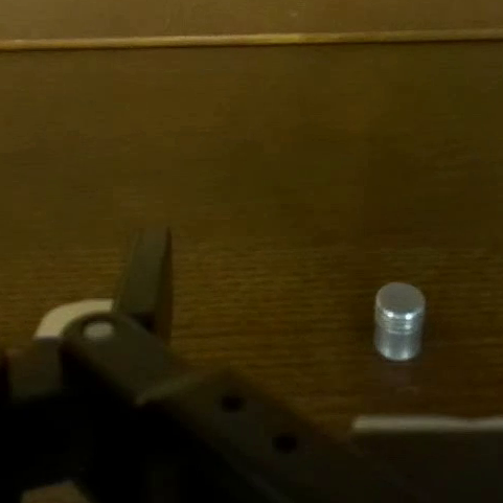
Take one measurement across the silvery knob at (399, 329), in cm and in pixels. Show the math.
Actual size ≈ 2.0 cm
Edges: (399, 282), (399, 362)
Size in the image = 362 − 282 = 80 px
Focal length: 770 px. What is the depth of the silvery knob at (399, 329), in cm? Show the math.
Distance from the camera = focal length × actual size ÷ size in the image = 770 × 2.0 ÷ 80 = 19.2 cm
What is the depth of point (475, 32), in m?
0.326
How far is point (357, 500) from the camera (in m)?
0.074
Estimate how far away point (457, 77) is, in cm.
29.8
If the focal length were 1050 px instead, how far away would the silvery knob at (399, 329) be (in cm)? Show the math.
Distance from the camera = focal length × actual size ÷ size in the image = 1050 × 2.0 ÷ 80 = 26.2 cm
